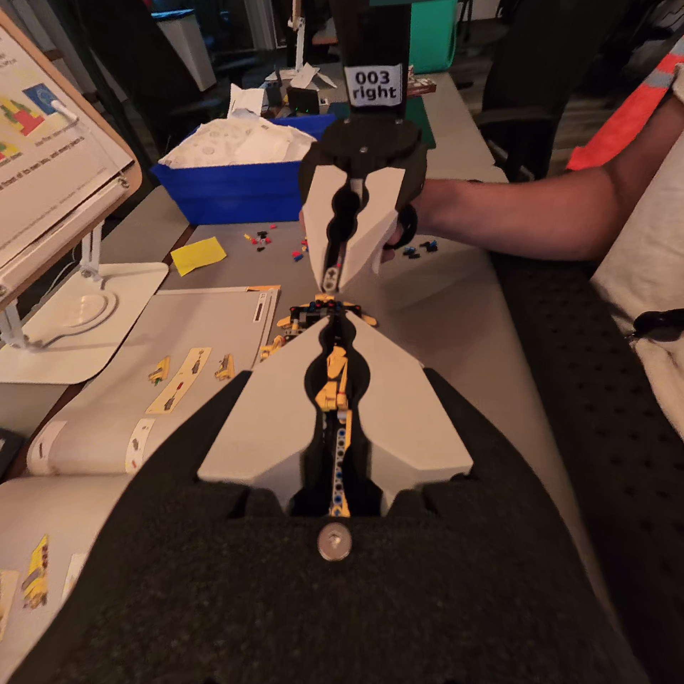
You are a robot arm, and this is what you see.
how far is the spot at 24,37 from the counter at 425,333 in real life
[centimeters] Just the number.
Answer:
54.3
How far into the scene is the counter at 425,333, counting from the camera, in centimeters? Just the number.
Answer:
34.3
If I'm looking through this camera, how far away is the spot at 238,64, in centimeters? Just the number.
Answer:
155.1
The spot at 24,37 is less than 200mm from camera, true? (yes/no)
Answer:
No
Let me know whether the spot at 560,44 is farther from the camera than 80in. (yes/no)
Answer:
No
